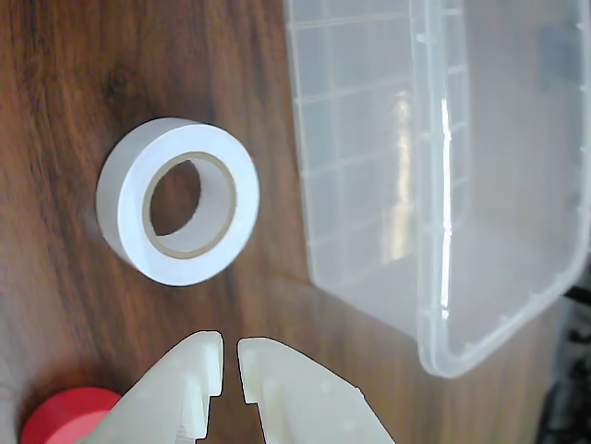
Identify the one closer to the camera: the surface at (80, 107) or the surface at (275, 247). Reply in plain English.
The surface at (80, 107) is closer.
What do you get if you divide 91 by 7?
Dividing 91 by 7 gives 13.
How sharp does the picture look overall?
Slightly soft and grainy
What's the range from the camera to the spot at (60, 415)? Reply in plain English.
Approximately 13.2 cm.
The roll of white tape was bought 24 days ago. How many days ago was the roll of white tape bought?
It was bought 24 days ago.
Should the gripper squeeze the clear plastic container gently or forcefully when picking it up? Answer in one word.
Gently
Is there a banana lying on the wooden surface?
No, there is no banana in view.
